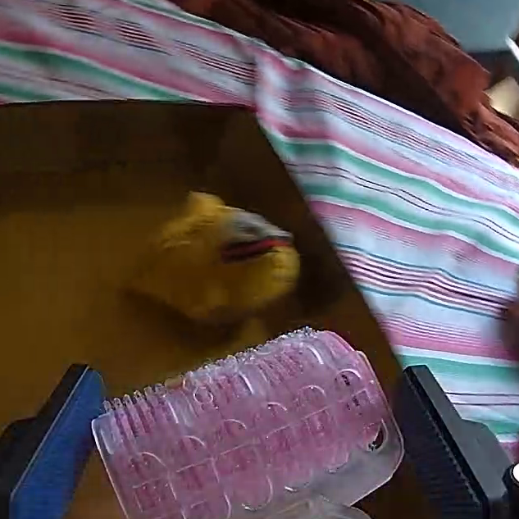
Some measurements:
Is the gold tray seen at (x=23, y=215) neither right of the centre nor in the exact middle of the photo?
yes
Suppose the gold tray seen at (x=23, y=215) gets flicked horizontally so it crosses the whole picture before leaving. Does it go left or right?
right
